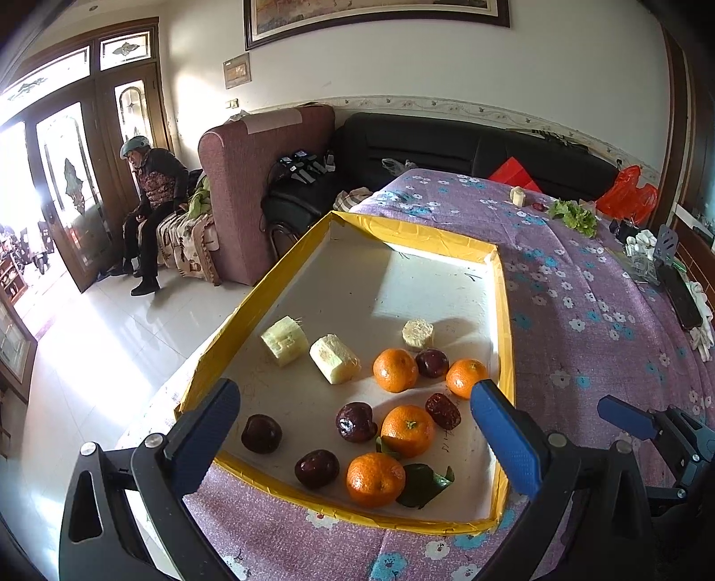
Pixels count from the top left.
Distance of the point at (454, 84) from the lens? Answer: The depth is 117.1 cm.
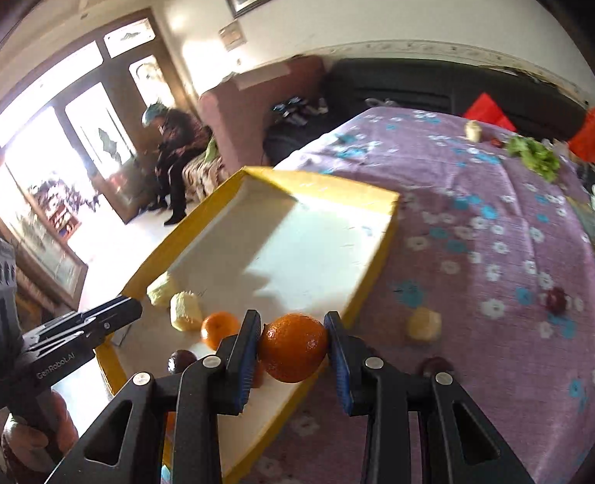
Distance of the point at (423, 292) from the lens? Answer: The depth is 18.7 cm.
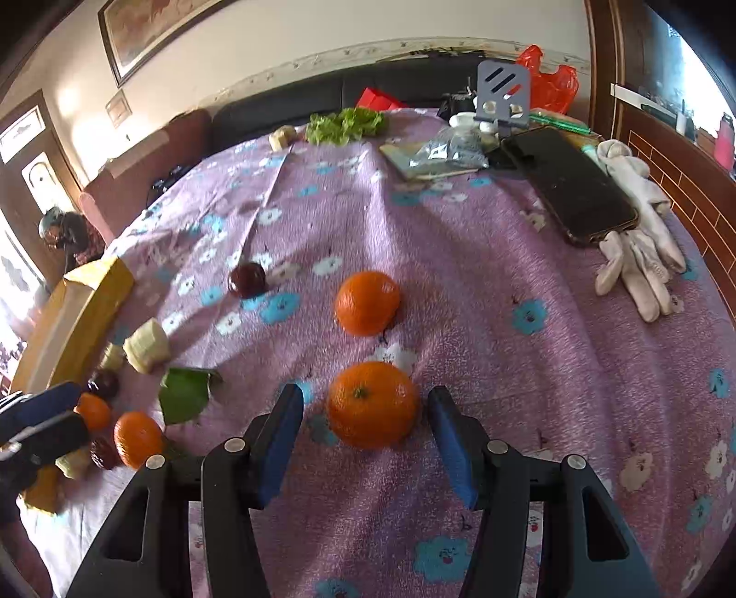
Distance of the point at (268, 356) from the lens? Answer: The depth is 15.7 cm.
